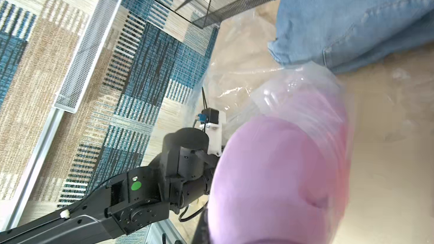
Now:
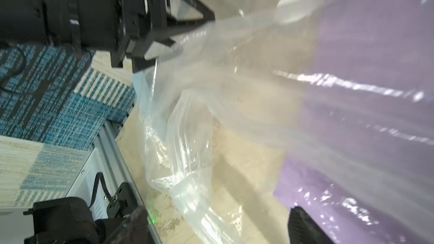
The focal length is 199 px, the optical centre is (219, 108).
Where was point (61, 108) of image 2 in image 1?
hidden
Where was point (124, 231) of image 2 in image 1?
on the gripper
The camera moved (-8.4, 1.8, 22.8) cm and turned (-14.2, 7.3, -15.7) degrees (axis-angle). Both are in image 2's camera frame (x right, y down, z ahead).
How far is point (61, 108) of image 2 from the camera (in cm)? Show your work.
Same point in image 1: hidden, so can't triangulate
Estimated depth ≈ 48.3 cm
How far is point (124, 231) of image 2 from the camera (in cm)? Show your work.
Same point in image 1: it moves with the camera, so can't triangulate
Estimated depth ≈ 7.7 cm
